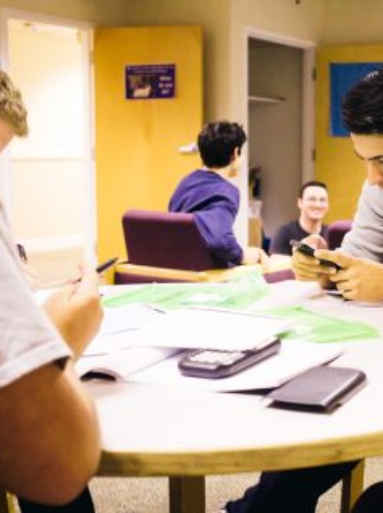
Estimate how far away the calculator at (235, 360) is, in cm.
118.3
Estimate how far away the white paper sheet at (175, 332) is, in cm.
136.7
